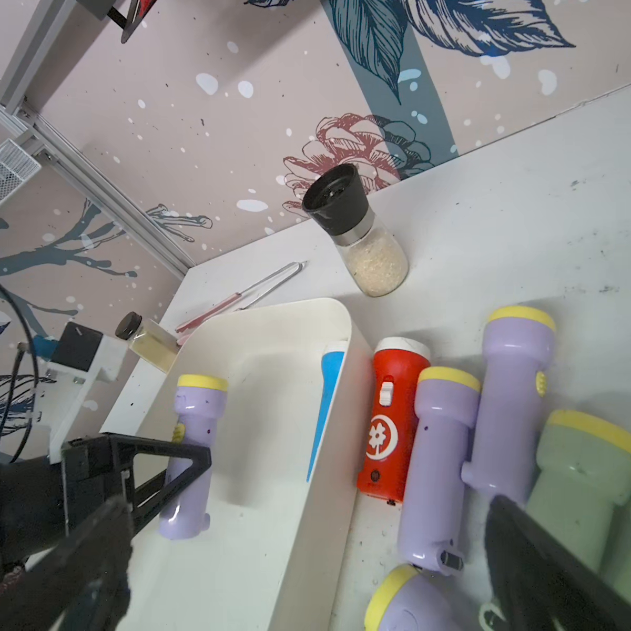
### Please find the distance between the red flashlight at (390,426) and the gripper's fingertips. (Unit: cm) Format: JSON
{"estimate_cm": 19}

